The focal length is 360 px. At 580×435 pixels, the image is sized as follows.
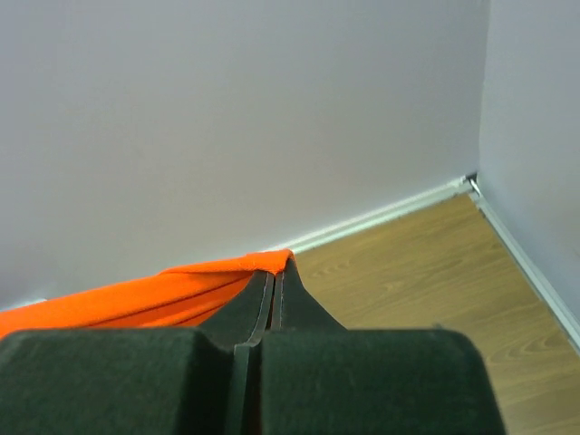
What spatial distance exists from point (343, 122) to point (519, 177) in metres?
0.292

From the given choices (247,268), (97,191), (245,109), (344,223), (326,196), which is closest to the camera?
(247,268)

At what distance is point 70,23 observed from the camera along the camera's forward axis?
40.3 cm

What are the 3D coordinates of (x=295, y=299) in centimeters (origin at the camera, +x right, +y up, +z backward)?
(0.1, -2.2, -9.8)

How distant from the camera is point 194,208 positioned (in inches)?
25.74

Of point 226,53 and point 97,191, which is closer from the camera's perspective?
point 226,53

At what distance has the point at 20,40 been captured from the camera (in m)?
0.408

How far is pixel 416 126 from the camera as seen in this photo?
0.599 metres

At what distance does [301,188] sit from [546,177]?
14.90 inches

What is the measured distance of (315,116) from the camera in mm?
550

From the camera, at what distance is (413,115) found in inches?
22.90

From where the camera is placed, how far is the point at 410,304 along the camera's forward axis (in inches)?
23.69

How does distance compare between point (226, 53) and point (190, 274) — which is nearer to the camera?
point (190, 274)

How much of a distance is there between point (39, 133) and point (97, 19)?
192mm

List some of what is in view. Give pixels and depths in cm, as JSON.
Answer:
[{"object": "white baseboard", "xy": [391, 213], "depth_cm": 72.5}]

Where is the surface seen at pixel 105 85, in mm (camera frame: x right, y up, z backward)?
(-245, 175, -461)

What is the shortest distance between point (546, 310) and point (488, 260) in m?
0.110

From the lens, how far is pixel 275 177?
63.0 centimetres
